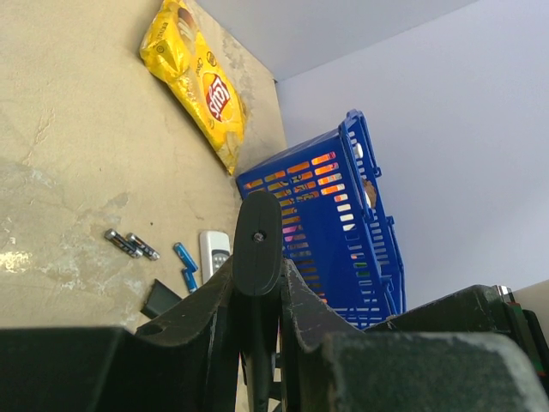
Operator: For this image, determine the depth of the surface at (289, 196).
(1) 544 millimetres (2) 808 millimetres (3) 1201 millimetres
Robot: 1
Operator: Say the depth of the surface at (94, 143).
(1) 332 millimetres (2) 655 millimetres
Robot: 1
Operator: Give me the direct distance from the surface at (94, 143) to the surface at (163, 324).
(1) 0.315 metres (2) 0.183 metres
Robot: 1
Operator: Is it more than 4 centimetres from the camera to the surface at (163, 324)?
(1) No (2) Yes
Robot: 2
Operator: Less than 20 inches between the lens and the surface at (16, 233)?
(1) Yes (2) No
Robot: 1
